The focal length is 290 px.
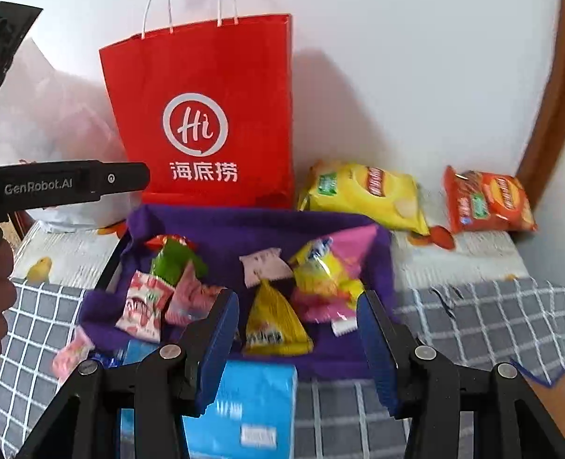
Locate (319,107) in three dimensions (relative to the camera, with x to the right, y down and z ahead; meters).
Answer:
(0.053, -0.183, 0.404)

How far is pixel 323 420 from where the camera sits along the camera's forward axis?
0.729 feet

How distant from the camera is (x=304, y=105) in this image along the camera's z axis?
403mm

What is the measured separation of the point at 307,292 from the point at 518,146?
494mm

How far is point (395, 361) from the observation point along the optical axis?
7.2 cm

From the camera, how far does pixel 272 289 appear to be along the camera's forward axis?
0.263 m

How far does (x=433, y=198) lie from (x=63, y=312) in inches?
23.52

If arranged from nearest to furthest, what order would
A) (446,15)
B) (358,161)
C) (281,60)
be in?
1. (281,60)
2. (446,15)
3. (358,161)

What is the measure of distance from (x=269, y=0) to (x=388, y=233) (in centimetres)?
35.5

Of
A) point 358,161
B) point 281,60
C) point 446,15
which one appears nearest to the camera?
point 281,60

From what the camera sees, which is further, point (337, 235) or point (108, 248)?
point (108, 248)

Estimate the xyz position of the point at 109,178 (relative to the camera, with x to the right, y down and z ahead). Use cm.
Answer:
(-9.7, -2.8, 13.9)

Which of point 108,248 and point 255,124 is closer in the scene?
point 255,124

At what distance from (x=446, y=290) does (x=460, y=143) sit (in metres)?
0.272

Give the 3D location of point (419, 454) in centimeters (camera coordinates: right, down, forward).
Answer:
(2.7, 4.6, 4.0)

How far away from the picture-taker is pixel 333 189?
0.391 meters

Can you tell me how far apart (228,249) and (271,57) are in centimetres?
23.6

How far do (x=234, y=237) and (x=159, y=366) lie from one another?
12.48 inches

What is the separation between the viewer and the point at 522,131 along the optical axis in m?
0.376

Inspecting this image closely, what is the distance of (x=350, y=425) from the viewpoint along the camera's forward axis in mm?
216

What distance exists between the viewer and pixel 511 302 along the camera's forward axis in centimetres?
28.8

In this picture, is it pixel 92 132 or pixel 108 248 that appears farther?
pixel 108 248

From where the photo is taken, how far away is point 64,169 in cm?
9.5
